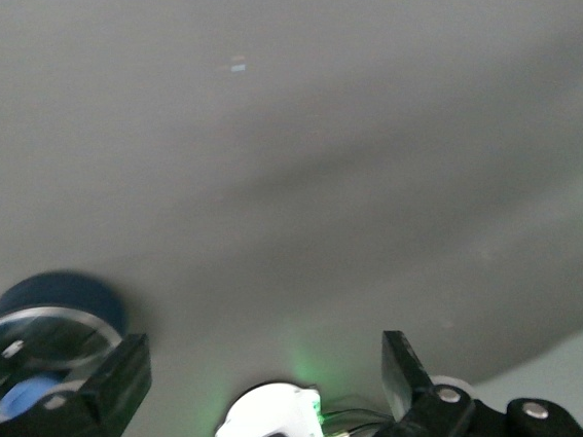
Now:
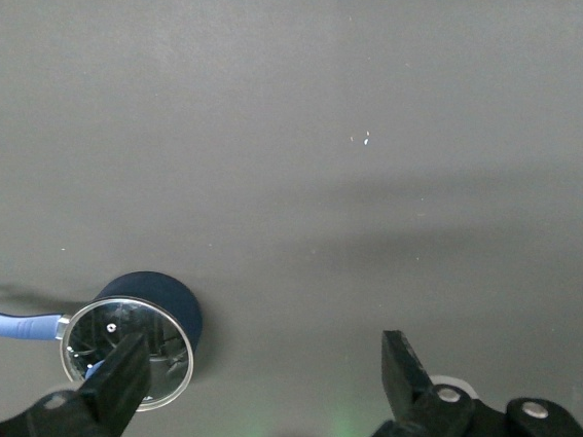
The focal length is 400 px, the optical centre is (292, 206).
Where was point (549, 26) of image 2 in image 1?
out of view
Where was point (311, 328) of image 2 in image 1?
[240, 274]
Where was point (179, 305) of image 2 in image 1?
[90, 297]
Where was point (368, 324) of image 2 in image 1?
[295, 253]
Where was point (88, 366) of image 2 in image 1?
[6, 394]
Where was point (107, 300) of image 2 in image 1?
[3, 318]
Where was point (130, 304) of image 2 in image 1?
[32, 315]
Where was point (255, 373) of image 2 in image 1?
[198, 335]
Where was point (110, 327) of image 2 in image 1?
[15, 346]
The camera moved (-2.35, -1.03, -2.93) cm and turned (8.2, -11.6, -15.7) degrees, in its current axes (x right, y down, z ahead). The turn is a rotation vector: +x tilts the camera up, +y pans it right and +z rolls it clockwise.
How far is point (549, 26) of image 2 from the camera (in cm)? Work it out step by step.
In image 1: out of view, so can't triangulate
Estimated depth ~ 47.4 cm
